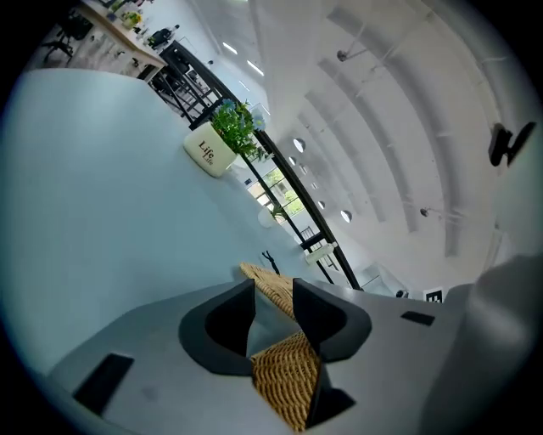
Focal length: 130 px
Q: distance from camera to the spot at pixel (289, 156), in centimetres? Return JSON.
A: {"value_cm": 659.7}
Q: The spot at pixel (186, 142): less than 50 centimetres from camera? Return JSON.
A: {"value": true}
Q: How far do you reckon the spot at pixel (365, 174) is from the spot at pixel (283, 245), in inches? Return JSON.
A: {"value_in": 181.9}
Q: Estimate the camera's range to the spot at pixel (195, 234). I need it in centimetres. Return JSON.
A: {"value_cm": 15.1}
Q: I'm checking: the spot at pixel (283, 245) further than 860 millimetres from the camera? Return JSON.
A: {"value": false}
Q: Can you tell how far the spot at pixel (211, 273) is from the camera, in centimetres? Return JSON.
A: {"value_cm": 13.7}
